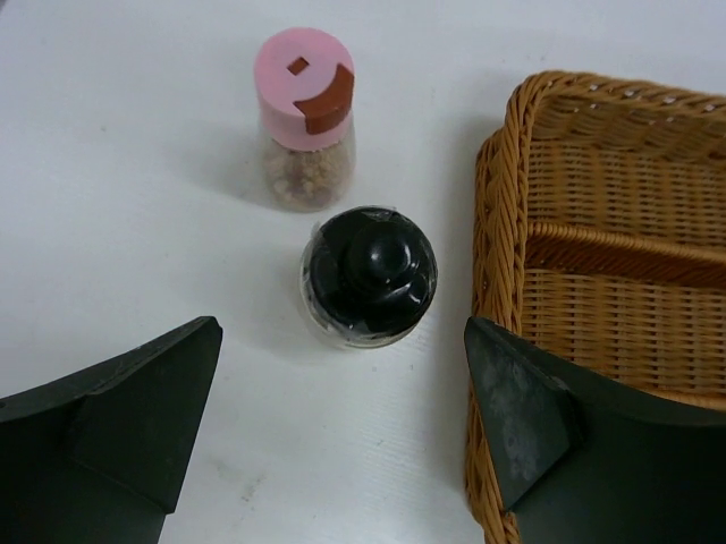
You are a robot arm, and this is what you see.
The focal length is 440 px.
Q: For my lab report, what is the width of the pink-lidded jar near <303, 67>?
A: About 4.5 cm, judging by the image.
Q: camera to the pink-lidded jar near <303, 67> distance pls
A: 20.1 cm.
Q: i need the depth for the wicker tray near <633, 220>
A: Approximately 31.5 cm.
